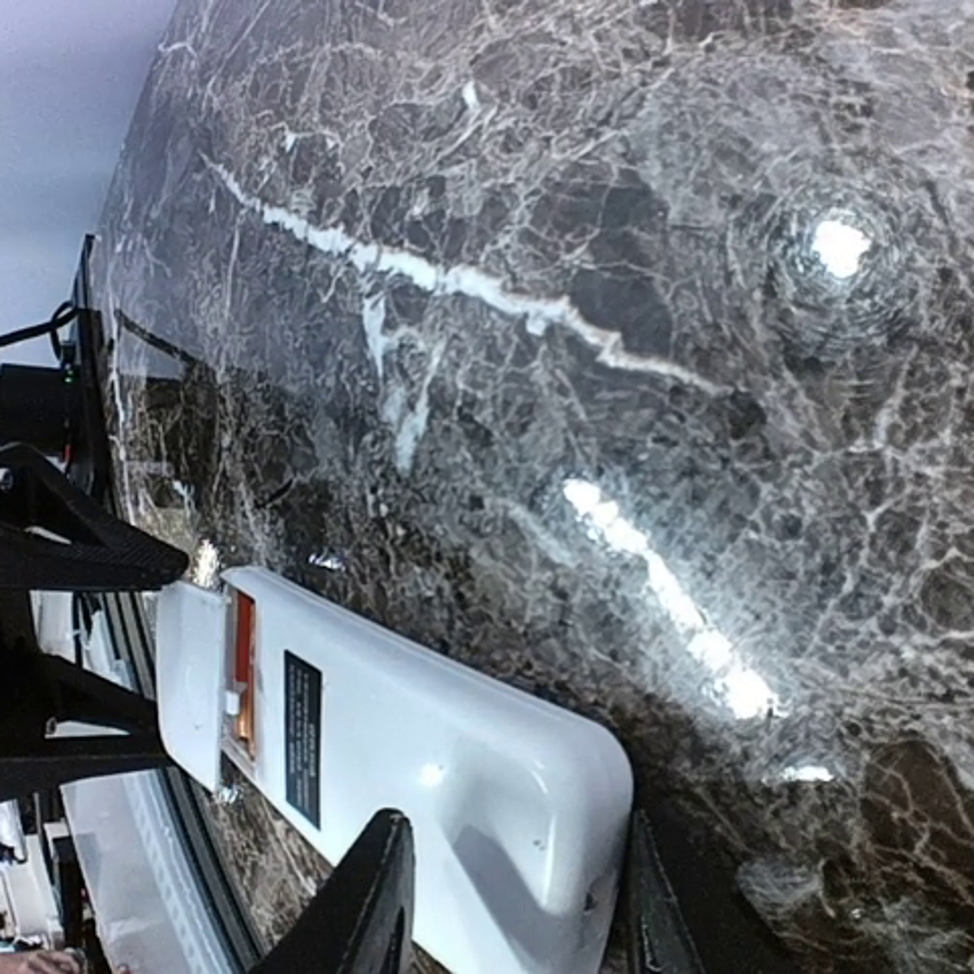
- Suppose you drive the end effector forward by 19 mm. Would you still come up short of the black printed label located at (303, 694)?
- yes
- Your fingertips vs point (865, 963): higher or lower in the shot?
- higher
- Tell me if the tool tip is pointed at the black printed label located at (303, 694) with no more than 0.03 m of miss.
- no
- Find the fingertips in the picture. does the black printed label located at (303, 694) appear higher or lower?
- higher
